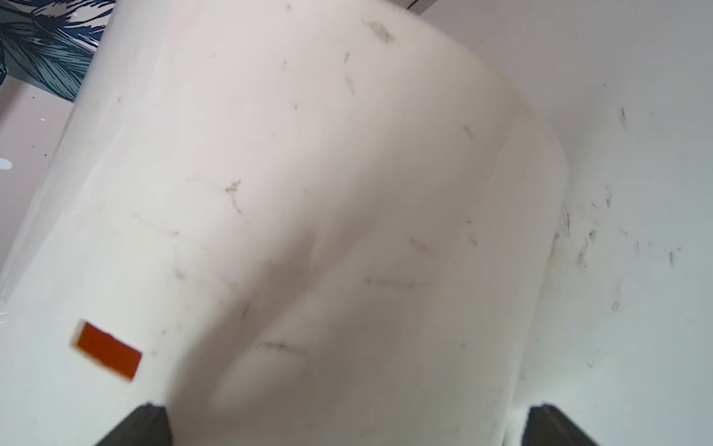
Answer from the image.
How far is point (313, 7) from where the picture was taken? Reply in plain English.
From the viewpoint of this photo, point (313, 7) is 11.2 centimetres away.
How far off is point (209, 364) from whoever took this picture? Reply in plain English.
Looking through the camera, point (209, 364) is about 10.8 centimetres away.
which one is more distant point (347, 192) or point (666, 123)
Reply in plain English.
Between point (347, 192) and point (666, 123), the one lying at greater depth is point (666, 123).
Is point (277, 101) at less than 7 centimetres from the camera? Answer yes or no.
No.
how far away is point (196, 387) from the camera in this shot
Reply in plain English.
The range from the camera to point (196, 387) is 10.8 centimetres.
